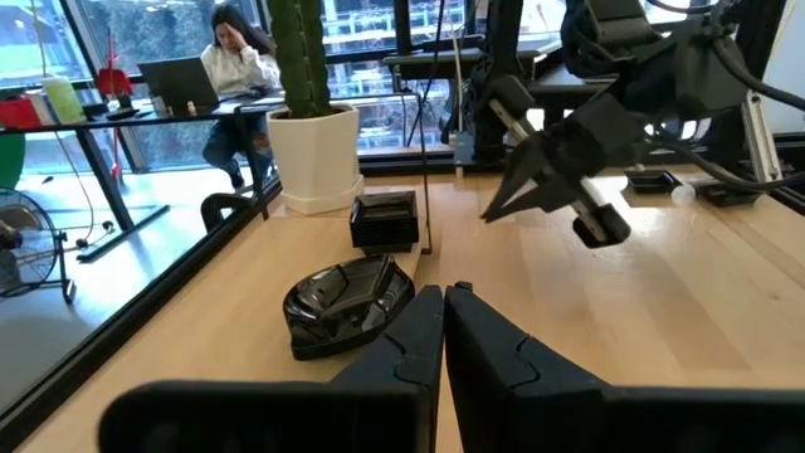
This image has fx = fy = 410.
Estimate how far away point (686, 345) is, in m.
0.317
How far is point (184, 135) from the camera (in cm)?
327.7
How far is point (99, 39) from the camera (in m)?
3.086
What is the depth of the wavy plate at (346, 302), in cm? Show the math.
Physical size: about 10.5 cm
Edge pixels: (287, 324), (412, 286)
Size in the image = sqrt((412 - 287)^2 + (324 - 286)^2) = 131 px
Distance from the camera = focal length * physical size / size in the image = 410 * 10.5 / 131 = 32.9 cm
